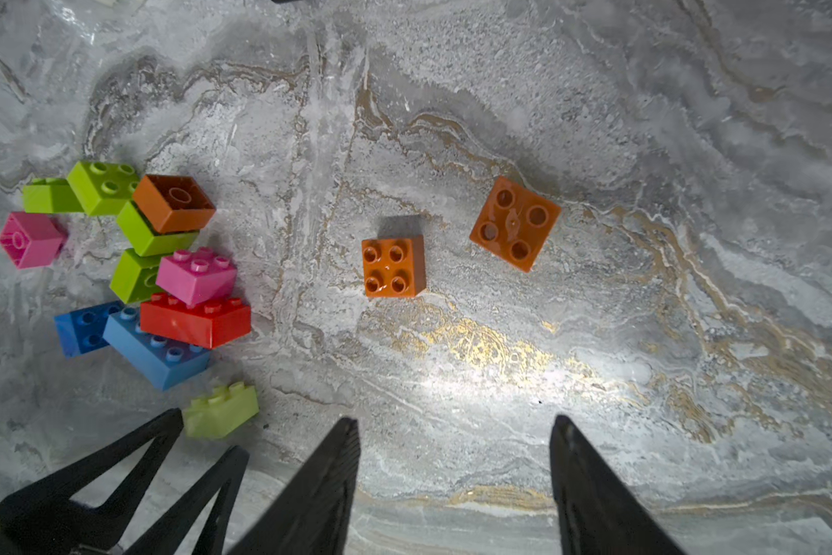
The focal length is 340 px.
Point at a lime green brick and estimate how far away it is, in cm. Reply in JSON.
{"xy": [102, 183], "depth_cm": 23.8}
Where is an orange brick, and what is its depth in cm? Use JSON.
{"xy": [517, 220], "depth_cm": 15.5}
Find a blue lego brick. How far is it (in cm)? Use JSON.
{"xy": [166, 360], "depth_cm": 23.5}
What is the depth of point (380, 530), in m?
0.24
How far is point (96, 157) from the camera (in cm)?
27.4
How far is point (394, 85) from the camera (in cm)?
20.5
